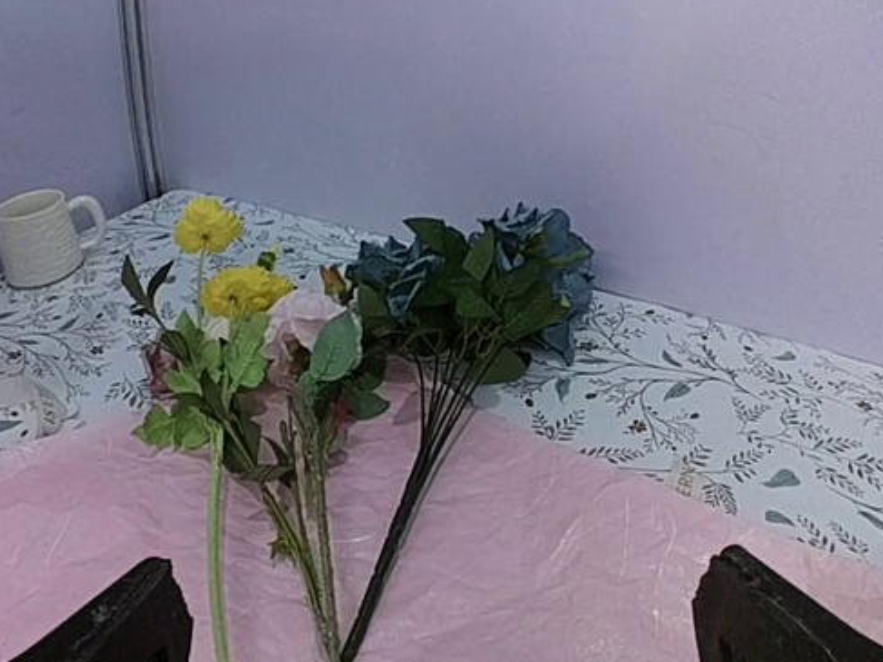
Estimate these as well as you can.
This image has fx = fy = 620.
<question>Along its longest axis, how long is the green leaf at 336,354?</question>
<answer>2.0 inches</answer>
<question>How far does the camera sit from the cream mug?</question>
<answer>23.2 inches</answer>
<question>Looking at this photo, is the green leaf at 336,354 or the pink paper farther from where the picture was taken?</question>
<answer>The green leaf</answer>
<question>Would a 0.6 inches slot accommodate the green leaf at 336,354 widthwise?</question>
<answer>No</answer>
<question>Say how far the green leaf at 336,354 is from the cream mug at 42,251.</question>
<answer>16.2 inches</answer>
